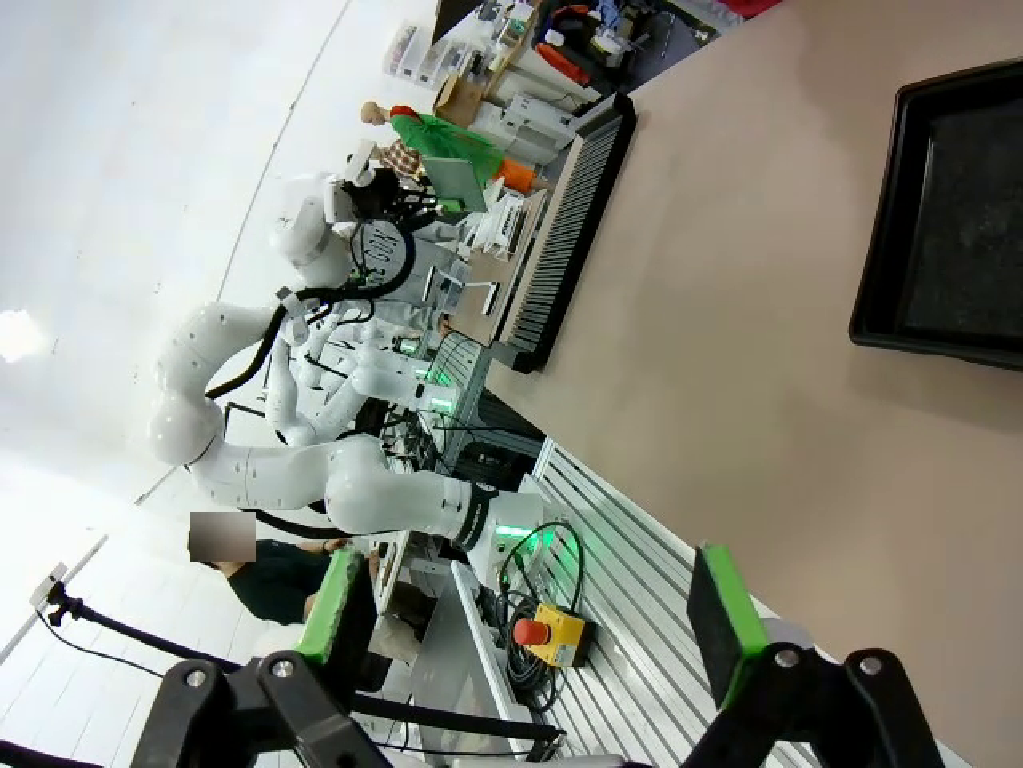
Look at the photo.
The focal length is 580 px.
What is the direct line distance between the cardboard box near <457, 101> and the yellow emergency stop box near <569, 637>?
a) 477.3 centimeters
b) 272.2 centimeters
a

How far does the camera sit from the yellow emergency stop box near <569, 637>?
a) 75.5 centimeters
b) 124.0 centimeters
a

